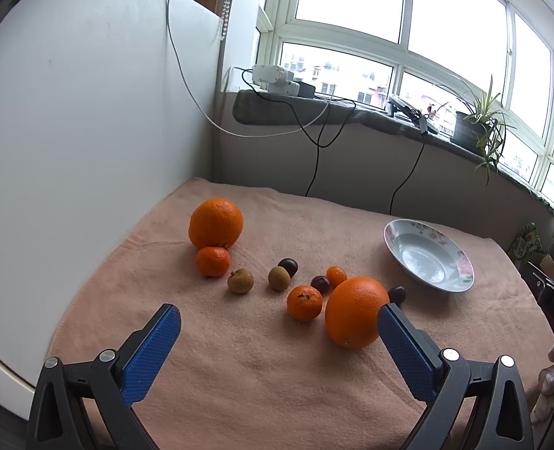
What's the camera's distance to the surface at (146, 173)?
Around 31.9 centimetres

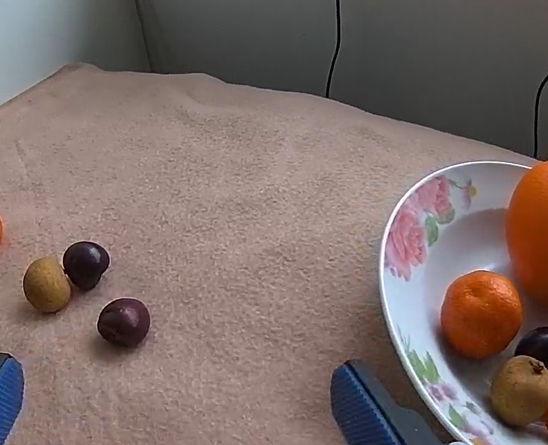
What's the camera's distance to the surface at (474, 307)?
Around 16.0 centimetres

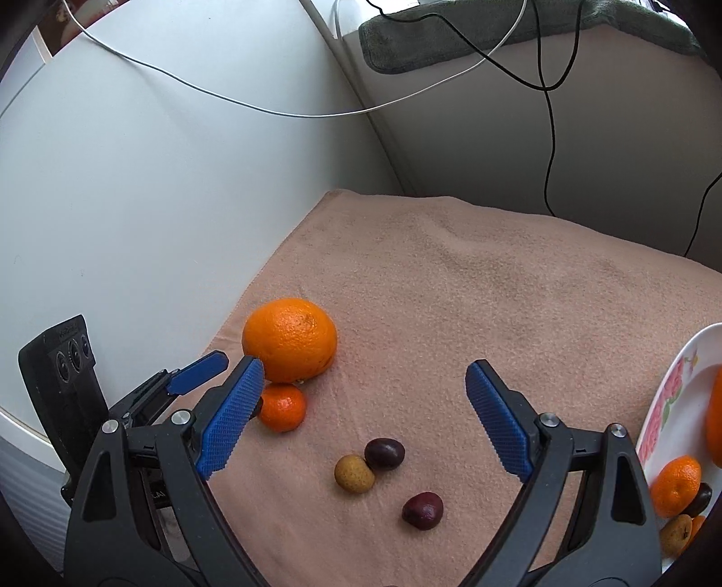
What's the camera's distance to the surface at (312, 514)?
Around 14.5 centimetres

